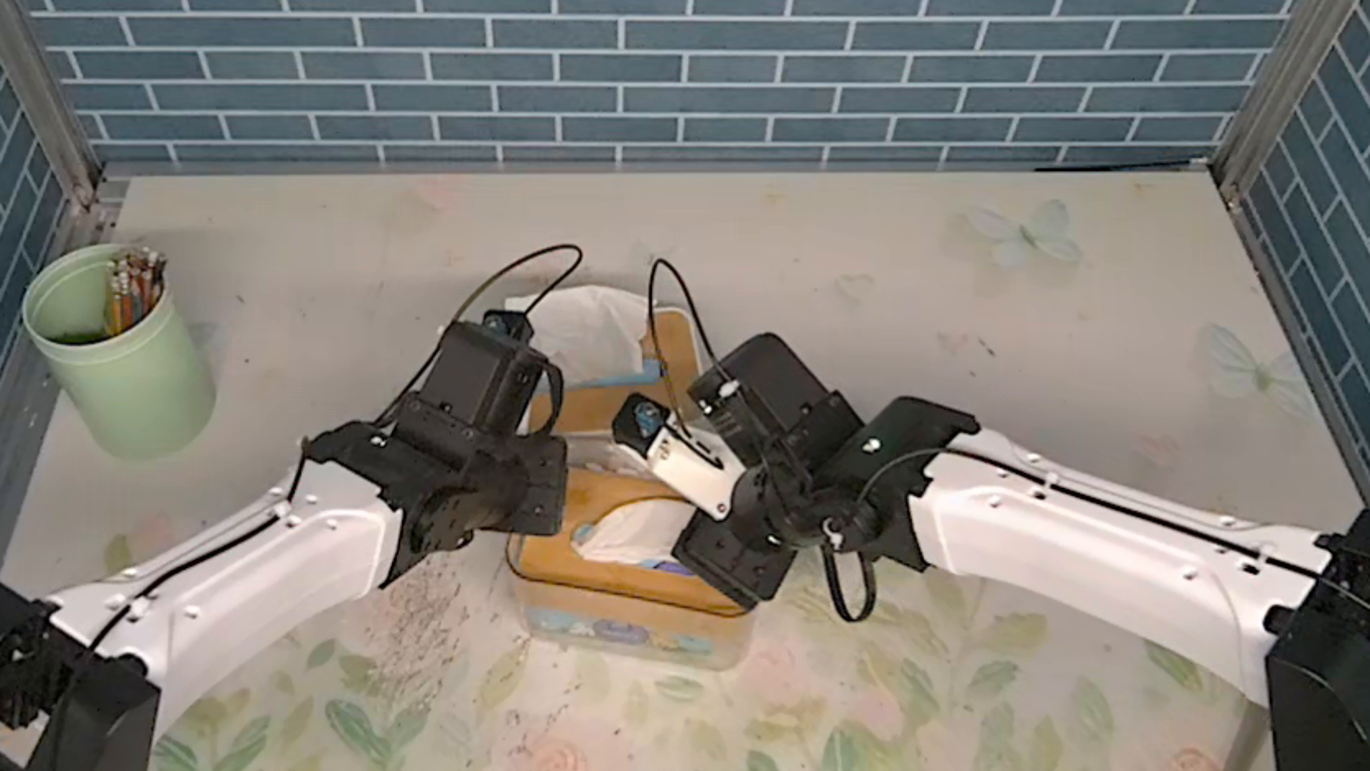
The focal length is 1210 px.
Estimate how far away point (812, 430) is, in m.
0.680
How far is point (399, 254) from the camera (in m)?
1.166
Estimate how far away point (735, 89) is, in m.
1.186
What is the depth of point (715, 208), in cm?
121.2
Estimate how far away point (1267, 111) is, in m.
1.200
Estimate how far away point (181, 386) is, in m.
0.990
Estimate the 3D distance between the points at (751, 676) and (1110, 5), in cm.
69.0
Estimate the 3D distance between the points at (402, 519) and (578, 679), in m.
0.339
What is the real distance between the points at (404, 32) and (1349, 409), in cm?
93.3
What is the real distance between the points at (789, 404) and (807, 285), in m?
0.465
